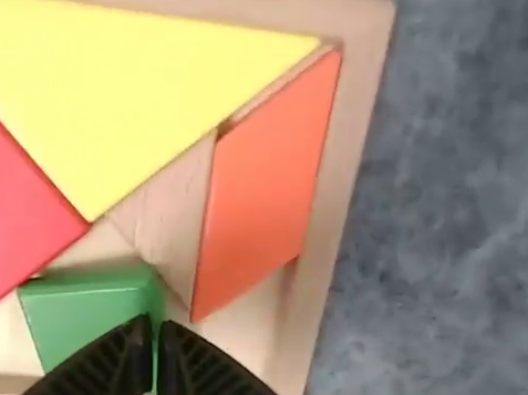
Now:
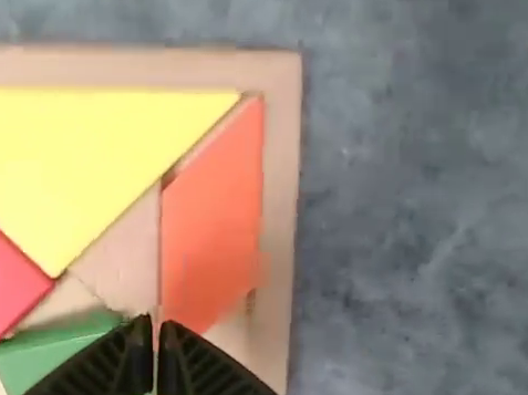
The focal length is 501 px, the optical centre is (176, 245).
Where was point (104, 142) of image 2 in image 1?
[159, 80]
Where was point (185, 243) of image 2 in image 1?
[232, 203]
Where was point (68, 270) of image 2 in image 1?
[105, 215]
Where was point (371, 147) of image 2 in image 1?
[445, 120]
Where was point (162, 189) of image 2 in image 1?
[217, 139]
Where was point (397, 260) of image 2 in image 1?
[445, 242]
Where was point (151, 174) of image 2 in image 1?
[206, 123]
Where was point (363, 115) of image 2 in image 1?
[444, 83]
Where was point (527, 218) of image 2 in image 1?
out of view
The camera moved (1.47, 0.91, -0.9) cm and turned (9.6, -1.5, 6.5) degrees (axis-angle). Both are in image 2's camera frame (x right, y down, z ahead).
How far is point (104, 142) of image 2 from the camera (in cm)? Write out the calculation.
Match in image 1: (159, 80)
Lens distortion: small
Corrected for the turn = (159, 80) rotated by (-9.6, 1.5, -6.5) degrees = (159, 171)
Disparity in x = 159 - 104 = 55 px
Pixels from centre = 159 - 176 = -17 px
Depth = (focal length * move right - pixels from centre * move ahead) / disparity = (501 * 1.47 - (-17) * (-0.9)) / 55 = (736.47 - 15.3) / 55 = 721.17 / 55 = 13.1 cm
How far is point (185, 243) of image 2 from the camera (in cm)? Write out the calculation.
Match in image 1: (232, 203)
Lens distortion: small
Corrected for the turn = (232, 203) rotated by (-9.6, 1.5, -6.5) degrees = (245, 280)
Disparity in x = 245 - 185 = 60 px
Pixels from centre = 245 - 176 = 69 px
Depth = (focal length * move right - pixels from centre * move ahead) / disparity = (501 * 1.47 - 69 * (-0.9)) / 60 = (736.47 - (-62.1)) / 60 = 798.57 / 60 = 13.3 cm
